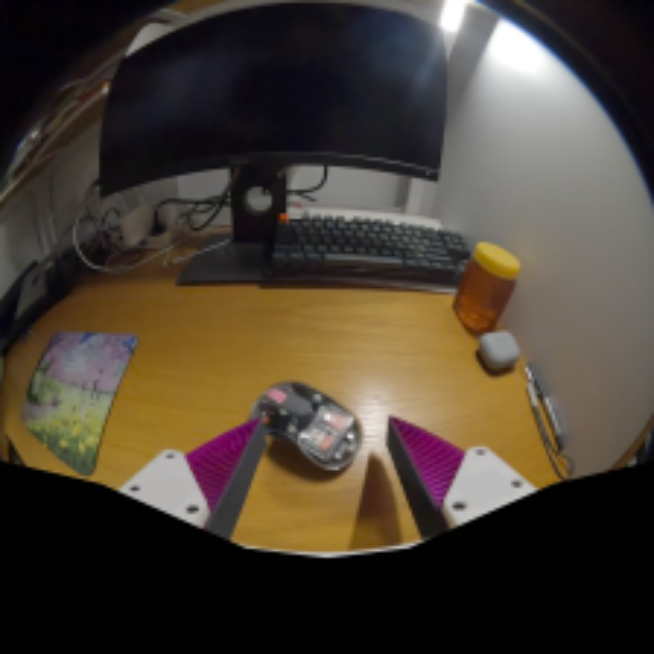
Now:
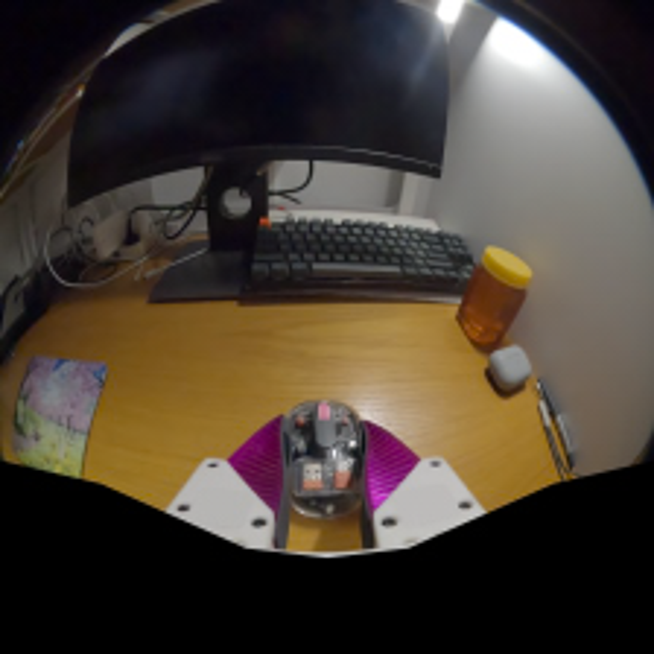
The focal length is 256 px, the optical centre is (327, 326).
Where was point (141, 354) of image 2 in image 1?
[171, 327]
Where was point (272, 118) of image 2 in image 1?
[292, 128]
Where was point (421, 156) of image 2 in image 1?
[422, 162]
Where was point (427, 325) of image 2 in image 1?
[425, 311]
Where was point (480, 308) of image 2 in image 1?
[473, 297]
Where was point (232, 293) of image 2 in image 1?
[254, 278]
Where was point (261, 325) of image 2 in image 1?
[279, 305]
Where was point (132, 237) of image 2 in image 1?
[159, 228]
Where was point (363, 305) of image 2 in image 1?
[369, 291]
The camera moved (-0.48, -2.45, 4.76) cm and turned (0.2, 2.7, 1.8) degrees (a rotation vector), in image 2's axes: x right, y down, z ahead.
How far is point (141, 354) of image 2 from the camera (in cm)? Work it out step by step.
In image 1: (171, 327)
Lens distortion: too large to triangulate
Estimated depth ≈ 24.2 cm
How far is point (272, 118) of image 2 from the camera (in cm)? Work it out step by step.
In image 1: (292, 128)
Lens distortion: too large to triangulate
Estimated depth ≈ 20.6 cm
